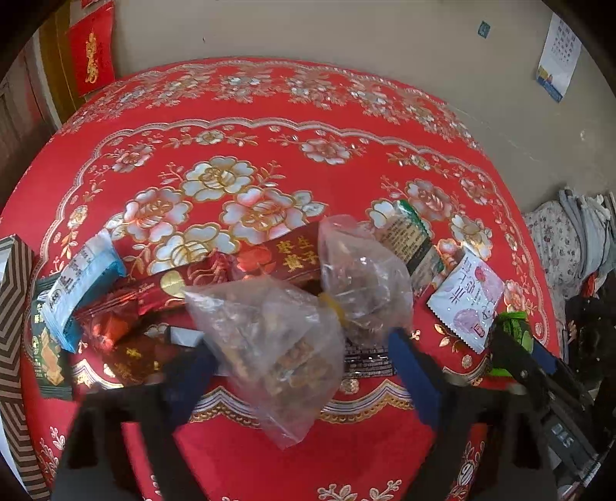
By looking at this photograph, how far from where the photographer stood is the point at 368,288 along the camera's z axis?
0.330 feet

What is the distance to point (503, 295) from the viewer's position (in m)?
0.171

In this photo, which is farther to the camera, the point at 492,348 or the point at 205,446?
the point at 492,348

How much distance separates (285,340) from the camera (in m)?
0.086

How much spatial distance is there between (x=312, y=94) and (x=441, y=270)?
289 millimetres

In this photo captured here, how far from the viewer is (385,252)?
0.111 meters

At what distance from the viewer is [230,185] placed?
173mm

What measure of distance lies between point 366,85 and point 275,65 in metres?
0.175

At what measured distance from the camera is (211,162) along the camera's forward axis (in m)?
0.183

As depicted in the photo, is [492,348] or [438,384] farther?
[492,348]

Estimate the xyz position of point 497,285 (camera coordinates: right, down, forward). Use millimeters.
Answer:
(164, 17, 150)

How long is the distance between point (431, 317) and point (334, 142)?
189 millimetres

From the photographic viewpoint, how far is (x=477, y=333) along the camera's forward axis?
138 mm

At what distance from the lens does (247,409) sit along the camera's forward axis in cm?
11.0

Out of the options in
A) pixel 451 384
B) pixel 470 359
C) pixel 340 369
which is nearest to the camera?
pixel 451 384

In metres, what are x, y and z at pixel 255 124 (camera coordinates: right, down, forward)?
(-0.052, -0.151, 0.217)

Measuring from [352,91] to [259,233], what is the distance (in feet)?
1.044

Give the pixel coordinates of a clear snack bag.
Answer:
(269,339)
